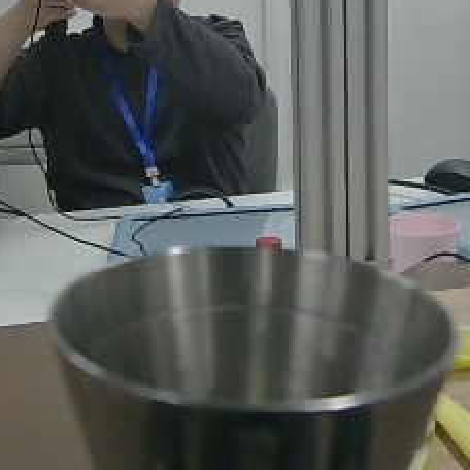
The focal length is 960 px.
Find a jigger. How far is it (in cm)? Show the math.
Pixel: (213, 438)
Opposite edges: (83, 432), (423, 432)
Apparent span = 423 - 83 = 340 px
Actual span ≈ 6.7 cm
Depth = focal length · actual span / apparent span = 960 · 6.7 / 340 = 18.9 cm
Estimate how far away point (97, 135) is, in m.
1.604
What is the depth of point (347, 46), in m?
0.651
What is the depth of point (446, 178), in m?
1.372
